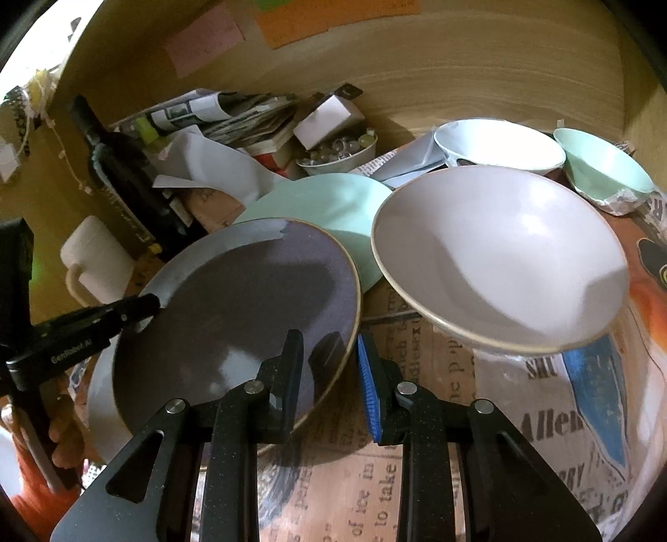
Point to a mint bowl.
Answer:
[605, 171]

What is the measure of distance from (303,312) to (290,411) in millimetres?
89

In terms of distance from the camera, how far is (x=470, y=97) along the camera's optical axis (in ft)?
0.761

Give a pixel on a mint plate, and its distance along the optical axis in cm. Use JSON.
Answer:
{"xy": [329, 209], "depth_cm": 26.4}

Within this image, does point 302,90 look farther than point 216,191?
Yes

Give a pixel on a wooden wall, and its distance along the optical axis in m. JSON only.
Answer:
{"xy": [417, 63], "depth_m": 0.222}

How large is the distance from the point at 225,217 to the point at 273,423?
0.834ft

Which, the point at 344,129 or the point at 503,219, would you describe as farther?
the point at 344,129

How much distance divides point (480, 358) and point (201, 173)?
32.2cm

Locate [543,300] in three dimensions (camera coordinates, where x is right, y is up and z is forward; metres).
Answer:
(0.142, -0.016, 0.123)

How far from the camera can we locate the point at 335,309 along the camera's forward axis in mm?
144

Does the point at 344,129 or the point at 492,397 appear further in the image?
the point at 344,129

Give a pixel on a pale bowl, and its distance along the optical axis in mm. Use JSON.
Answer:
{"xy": [500, 259], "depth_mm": 161}

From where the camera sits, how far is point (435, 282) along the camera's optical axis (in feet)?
0.492

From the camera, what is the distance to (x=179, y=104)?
0.696 feet

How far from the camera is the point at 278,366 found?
0.090m

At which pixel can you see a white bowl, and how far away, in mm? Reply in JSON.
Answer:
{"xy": [500, 146], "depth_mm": 227}

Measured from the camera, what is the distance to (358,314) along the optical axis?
12.7 centimetres

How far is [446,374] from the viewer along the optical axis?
12.2 centimetres

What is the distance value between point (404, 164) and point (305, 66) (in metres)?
0.197

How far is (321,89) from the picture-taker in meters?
0.287

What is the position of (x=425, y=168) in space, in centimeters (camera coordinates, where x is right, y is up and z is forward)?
(11.4, 12.3, 26.1)
